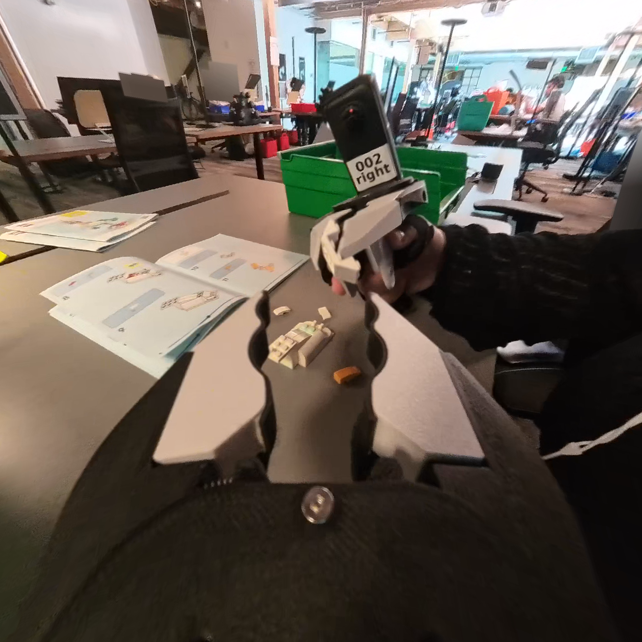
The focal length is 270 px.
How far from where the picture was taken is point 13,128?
159.28 inches

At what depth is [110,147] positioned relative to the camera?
6.086 feet

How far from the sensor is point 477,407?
0.073 meters

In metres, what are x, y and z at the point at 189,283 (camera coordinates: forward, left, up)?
(0.288, 0.140, 0.040)

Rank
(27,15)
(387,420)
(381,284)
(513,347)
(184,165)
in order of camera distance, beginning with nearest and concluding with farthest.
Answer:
(387,420) → (381,284) → (513,347) → (184,165) → (27,15)

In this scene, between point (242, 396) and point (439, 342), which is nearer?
point (242, 396)

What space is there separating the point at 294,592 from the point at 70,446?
21.4cm

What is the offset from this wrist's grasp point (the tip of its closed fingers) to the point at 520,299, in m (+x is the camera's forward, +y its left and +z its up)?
(0.105, -0.190, 0.006)

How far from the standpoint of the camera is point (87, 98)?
6.057 feet

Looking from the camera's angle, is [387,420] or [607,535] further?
[607,535]

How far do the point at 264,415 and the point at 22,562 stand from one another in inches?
6.82

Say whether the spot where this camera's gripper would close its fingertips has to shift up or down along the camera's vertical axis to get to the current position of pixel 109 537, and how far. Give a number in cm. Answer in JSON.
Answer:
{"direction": "down", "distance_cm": 5.5}

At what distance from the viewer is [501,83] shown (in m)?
4.111

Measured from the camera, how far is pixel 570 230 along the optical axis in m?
2.687

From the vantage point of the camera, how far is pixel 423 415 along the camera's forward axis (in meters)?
0.071

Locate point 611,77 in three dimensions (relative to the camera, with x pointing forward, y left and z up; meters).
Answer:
(3.877, -4.176, 3.511)

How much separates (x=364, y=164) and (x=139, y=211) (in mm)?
486

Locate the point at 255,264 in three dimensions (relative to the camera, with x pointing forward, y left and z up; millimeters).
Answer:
(364, 88, 76)

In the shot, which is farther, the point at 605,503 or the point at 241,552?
the point at 605,503

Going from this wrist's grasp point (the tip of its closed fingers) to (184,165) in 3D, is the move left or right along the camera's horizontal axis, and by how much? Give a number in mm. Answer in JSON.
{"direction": "left", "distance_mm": 1011}

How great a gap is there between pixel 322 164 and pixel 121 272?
32.9 cm

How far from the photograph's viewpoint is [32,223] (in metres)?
0.438

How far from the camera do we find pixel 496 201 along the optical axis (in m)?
0.877

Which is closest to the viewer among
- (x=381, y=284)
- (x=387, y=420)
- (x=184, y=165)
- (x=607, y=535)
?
(x=387, y=420)

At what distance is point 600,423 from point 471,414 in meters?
0.159

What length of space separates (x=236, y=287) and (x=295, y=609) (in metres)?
0.306

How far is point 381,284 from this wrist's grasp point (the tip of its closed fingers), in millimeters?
95
